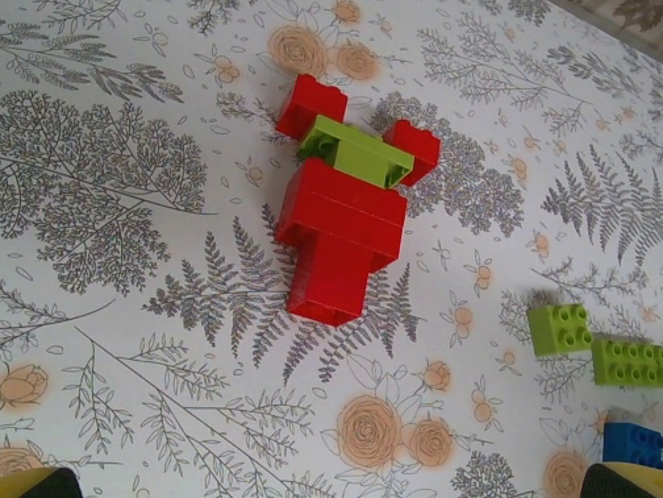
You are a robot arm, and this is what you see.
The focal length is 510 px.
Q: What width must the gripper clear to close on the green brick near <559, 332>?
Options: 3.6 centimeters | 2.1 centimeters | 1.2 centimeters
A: 3.6 centimeters
